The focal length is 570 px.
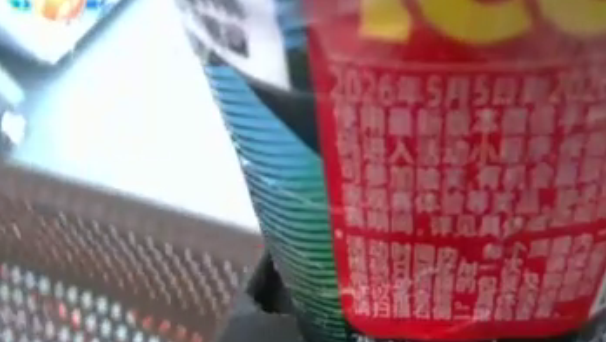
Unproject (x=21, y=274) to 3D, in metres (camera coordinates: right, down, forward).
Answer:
(-0.173, 0.065, 0.385)

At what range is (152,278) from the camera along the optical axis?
1.055 feet

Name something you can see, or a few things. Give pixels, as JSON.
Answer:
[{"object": "can", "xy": [481, 98]}]

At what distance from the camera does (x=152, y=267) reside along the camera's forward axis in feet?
1.027

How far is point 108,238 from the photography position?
1.029 ft

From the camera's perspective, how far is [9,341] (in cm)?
36.3

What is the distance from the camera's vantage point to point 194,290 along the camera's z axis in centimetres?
31.0

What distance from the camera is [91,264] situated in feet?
1.122

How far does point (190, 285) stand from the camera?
1.009 ft

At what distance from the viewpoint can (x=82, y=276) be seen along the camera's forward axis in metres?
0.356

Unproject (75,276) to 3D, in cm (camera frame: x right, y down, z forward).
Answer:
(-13.2, 6.3, 36.0)
